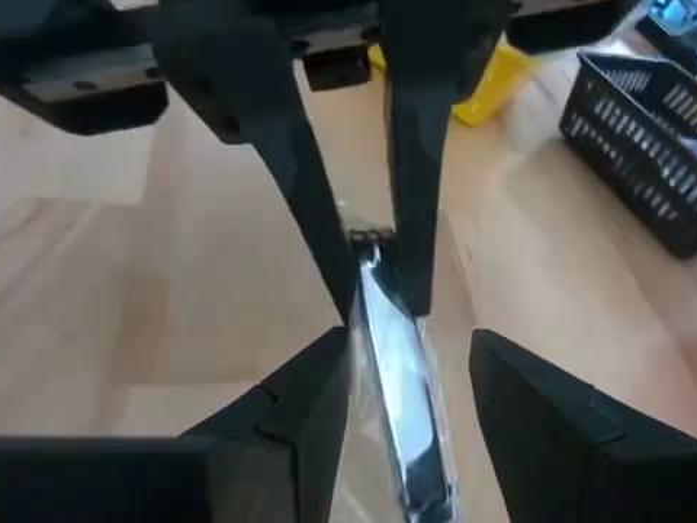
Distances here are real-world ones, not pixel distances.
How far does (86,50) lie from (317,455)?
0.111 meters

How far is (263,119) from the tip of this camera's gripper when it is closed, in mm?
65

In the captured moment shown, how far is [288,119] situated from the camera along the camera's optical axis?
115 millimetres

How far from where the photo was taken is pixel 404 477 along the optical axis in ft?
0.328

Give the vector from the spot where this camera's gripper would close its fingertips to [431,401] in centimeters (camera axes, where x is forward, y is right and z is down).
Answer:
(0.1, 0.3, 1.3)

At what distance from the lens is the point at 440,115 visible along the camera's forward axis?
0.116m

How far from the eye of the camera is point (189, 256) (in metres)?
0.187

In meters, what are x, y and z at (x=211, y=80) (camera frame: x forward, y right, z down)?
(0.110, -0.031, -0.042)

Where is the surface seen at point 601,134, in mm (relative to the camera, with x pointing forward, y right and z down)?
(298, 166, -83)

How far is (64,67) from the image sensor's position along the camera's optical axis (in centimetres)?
12.2

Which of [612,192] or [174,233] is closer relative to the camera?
[174,233]

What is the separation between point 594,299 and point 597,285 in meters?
0.011

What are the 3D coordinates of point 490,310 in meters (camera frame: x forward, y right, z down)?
(0.208, 0.064, 0.022)

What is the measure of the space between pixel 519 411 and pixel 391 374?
40 millimetres

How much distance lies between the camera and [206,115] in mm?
133

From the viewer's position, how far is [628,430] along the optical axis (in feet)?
0.195

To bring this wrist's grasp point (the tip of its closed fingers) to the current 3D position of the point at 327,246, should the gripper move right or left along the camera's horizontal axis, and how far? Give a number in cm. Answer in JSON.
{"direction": "left", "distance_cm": 2.2}

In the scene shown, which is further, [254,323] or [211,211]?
[211,211]

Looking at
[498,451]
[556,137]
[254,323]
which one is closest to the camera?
[498,451]

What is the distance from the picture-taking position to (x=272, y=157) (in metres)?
0.117

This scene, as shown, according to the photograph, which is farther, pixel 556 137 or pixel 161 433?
pixel 556 137

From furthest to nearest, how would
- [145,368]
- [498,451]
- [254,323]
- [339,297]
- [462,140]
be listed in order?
1. [462,140]
2. [254,323]
3. [145,368]
4. [339,297]
5. [498,451]

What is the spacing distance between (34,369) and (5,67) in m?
0.085

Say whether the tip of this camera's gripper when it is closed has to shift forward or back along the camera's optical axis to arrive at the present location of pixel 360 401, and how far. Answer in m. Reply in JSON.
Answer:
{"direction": "forward", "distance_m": 0.057}

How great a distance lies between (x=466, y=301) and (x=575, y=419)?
0.483 ft

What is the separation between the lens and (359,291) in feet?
0.413

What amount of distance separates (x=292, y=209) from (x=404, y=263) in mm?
31
